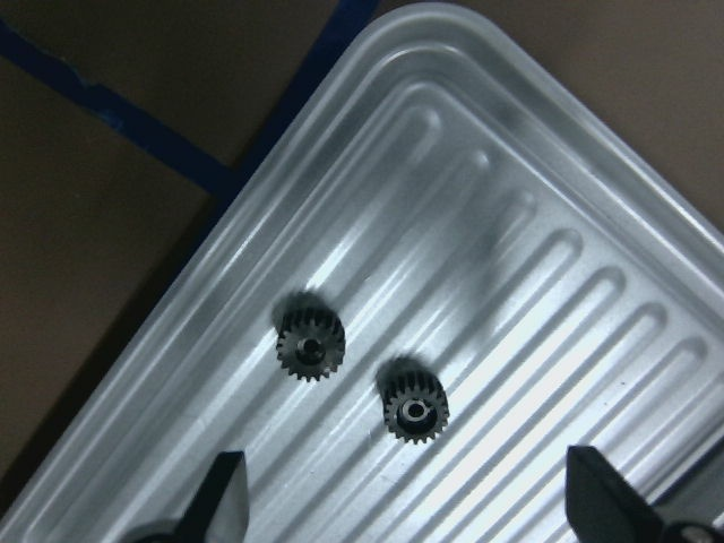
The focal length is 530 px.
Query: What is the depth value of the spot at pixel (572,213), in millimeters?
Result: 163 mm
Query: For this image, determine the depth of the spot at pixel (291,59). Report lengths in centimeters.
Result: 15.2 cm
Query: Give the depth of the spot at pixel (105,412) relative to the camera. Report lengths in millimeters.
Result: 172 mm
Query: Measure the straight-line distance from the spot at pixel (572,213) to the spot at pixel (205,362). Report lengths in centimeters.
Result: 12.7 cm
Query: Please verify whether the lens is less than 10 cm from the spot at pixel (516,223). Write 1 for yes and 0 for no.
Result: 0
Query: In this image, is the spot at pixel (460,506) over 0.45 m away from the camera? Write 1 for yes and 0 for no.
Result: 0
